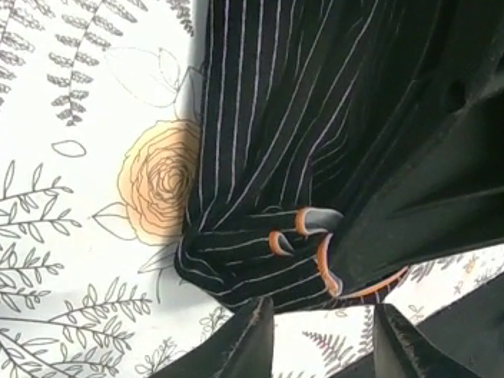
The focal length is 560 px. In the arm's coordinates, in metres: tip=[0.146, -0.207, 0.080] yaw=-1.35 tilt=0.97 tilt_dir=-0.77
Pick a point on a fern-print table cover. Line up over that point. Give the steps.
Fern-print table cover: at (43, 17)
Spot straight below the gripper: (197, 260)
Offset right in the image ≈ -0.031 m
Offset up in the image ≈ 0.073 m
Image right, in the arm's axes = (cos(yaw), sin(yaw)) = (cos(-1.35), sin(-1.35)) = (0.219, -0.976)
Image up, in the arm's axes = (-sin(yaw), cos(yaw)) = (0.976, 0.219)
Move = offset right · image right + offset up · image up = -0.031 · (0.219, -0.976) + 0.073 · (0.976, 0.219) = (0.064, 0.046) m
Target = tip + move = (0.146, -0.207) + (0.064, 0.046) = (0.210, -0.161) m
Length of the move = √(0.064² + 0.046²) = 0.079 m
Lined up to begin with (within 0.02 m)? 0.079 ≥ 0.02, so no
